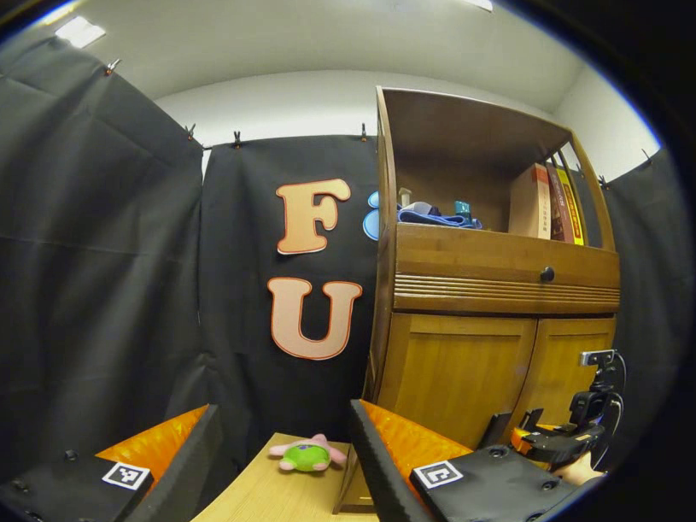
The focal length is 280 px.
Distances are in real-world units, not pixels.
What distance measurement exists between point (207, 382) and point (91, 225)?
0.74 metres

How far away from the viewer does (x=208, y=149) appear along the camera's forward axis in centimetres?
105.8

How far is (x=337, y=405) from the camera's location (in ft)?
2.87

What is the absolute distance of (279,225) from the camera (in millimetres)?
986

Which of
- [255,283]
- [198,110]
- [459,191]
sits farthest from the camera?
[198,110]

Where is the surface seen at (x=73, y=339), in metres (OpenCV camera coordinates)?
(-0.587, 0.191, 0.344)

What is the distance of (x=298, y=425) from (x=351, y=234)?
2.799 ft

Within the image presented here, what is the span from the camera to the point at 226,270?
954 mm

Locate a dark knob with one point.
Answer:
[546, 274]

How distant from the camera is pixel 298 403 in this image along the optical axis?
88.9cm

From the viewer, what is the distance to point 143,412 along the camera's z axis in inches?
19.91

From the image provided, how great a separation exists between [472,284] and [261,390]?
89.2 cm

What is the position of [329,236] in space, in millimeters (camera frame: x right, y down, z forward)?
(-65, -99, 961)

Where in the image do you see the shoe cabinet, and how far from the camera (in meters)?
[488,312], 0.416 meters

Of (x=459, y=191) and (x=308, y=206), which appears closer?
(x=459, y=191)

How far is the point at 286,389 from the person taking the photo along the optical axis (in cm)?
89.9

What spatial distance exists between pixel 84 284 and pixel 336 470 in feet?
3.11

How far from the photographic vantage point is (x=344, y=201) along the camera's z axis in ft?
3.23
